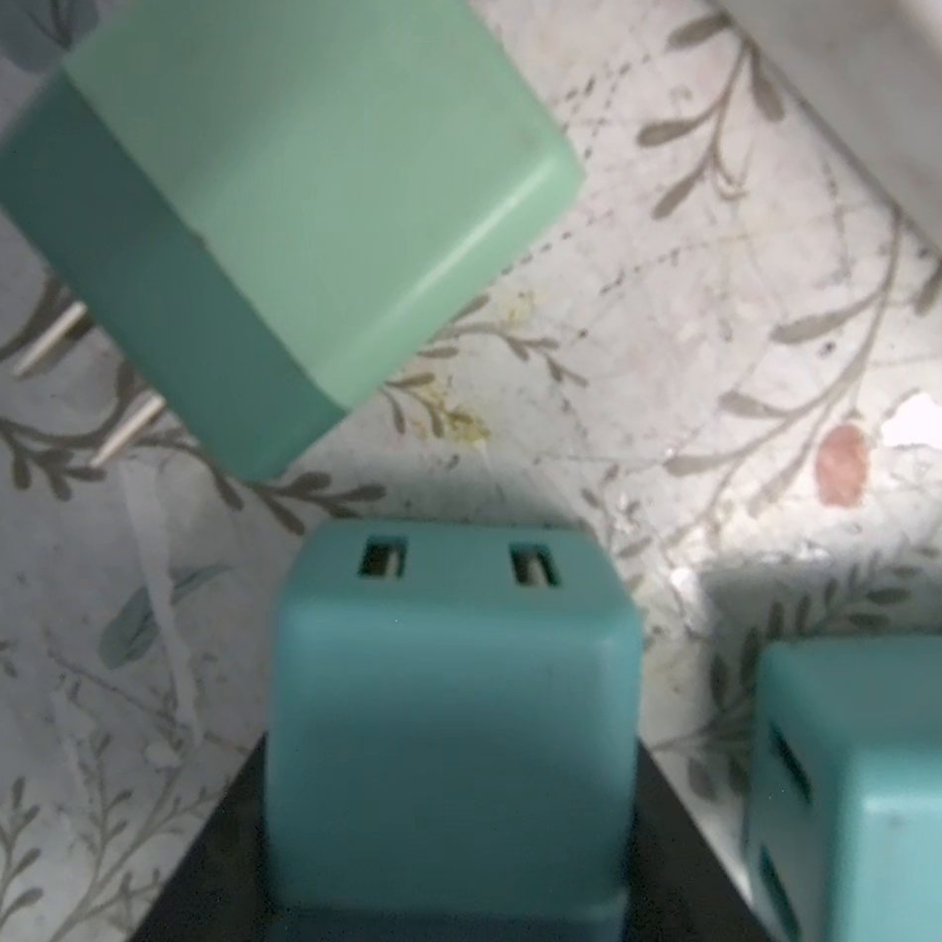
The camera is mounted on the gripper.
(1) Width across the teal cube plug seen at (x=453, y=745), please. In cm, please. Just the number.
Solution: 3.8
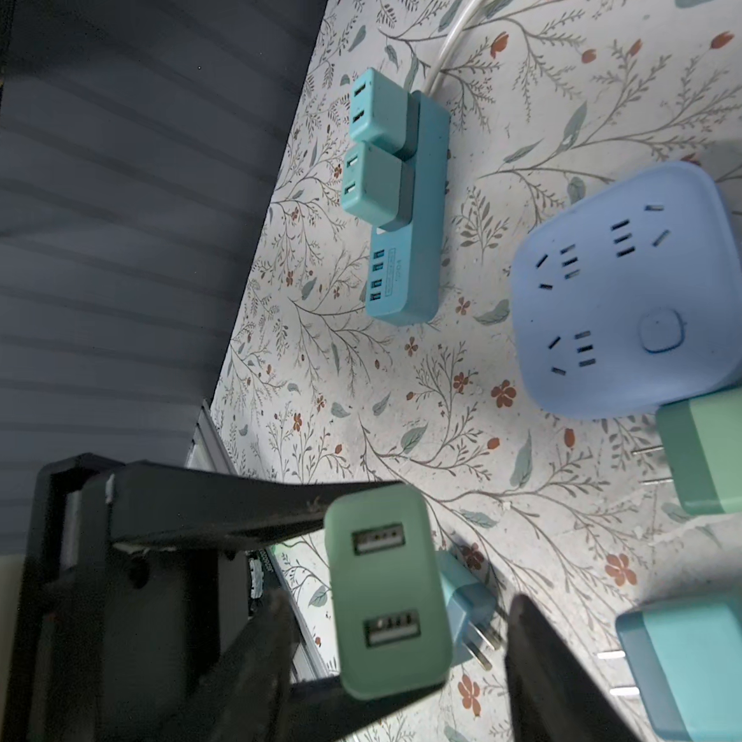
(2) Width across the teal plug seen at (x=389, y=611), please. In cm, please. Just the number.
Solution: 2.5
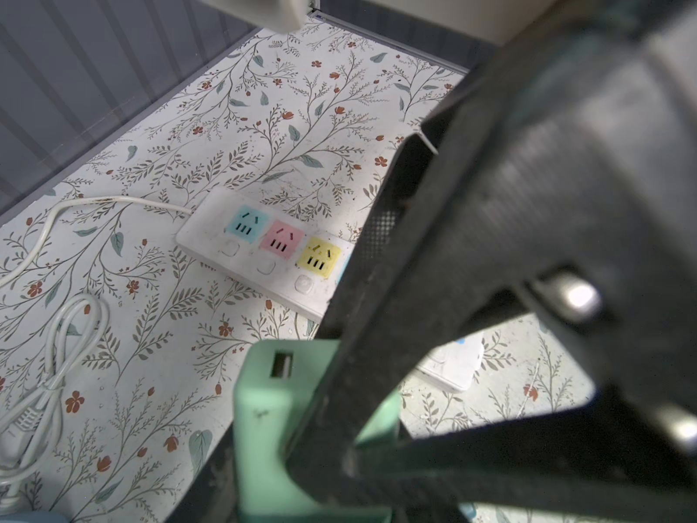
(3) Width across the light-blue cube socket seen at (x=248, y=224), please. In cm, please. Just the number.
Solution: 3.6
